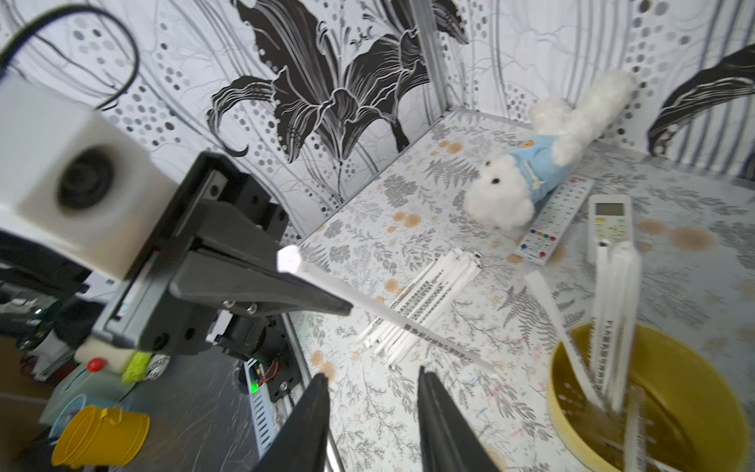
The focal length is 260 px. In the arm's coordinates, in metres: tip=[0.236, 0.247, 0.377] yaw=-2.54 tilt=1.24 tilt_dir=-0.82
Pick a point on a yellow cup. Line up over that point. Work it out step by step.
Yellow cup: pixel (673, 413)
Where the gripper would land: (486, 469)
Offset right in the image ≈ 0.191 m
Offset up in the image ≈ 0.033 m
Image right, in the arm's axes = (cos(yaw), sin(yaw)) = (cos(-2.54), sin(-2.54)) = (-0.824, -0.566)
Image up, in the arm's axes = (-sin(yaw), cos(yaw)) = (0.566, -0.824)
Move = offset right × image right + offset up × image up = 0.191 × (-0.824, -0.566) + 0.033 × (0.566, -0.824) = (-0.139, -0.135) m
Goal = tip + move = (0.236, 0.247) + (-0.139, -0.135) = (0.097, 0.112) m
Distance to move = √((-0.139)² + (-0.135)²) = 0.194 m
Lined up before moving (within 0.02 m)? 0.194 ≥ 0.02, so no
